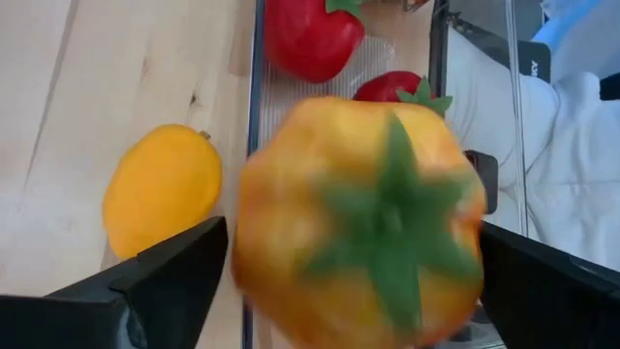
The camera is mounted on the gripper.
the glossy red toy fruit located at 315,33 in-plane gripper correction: Left: 0.9 cm and up: 7.2 cm.
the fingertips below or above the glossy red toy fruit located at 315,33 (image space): Below.
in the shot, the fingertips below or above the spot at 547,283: Above.
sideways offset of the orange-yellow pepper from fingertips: Right: 0.2 cm.
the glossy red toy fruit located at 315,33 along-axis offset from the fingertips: 10.0 cm.
